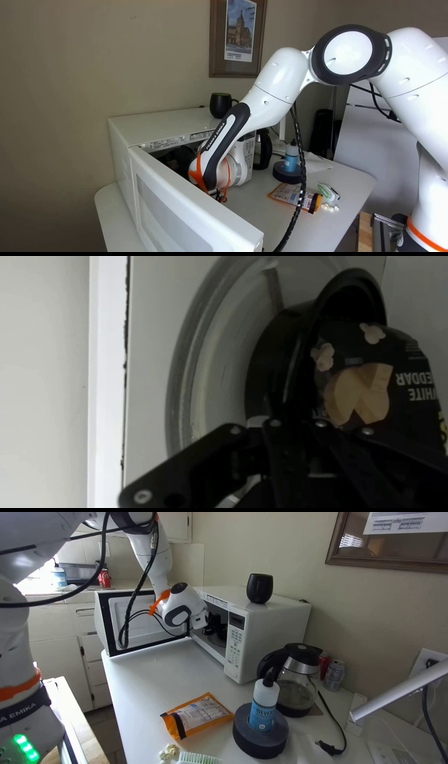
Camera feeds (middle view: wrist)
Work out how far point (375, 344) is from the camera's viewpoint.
19 cm
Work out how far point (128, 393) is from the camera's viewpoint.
16 cm
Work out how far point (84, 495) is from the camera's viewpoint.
20 cm
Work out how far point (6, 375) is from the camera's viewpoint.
16 cm
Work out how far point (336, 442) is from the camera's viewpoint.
11 cm
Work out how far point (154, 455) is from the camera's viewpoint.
18 cm
